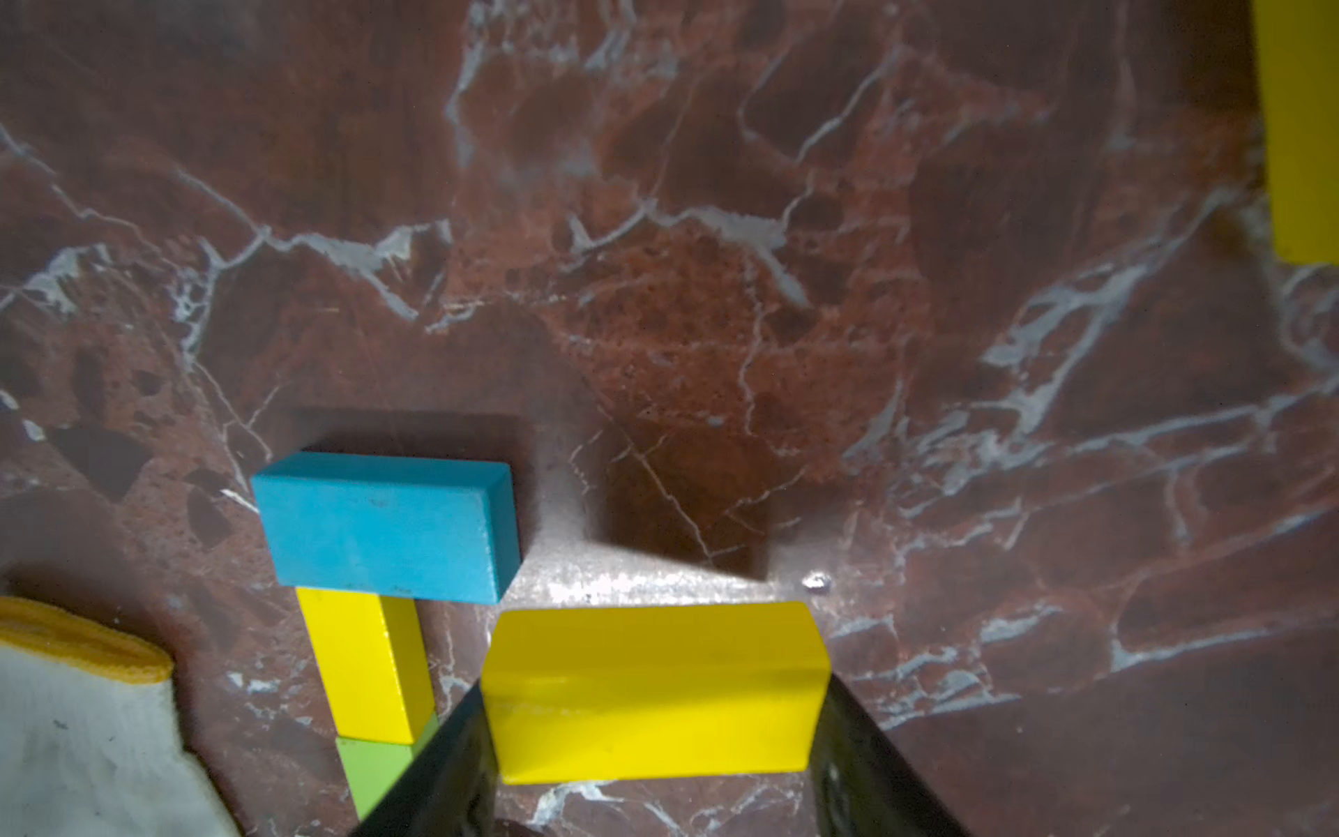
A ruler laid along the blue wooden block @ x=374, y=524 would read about 0.062m.
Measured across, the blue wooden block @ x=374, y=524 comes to 0.032m.
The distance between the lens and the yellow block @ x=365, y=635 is 0.125m.
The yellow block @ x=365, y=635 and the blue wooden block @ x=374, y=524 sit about 0.035m from each other.
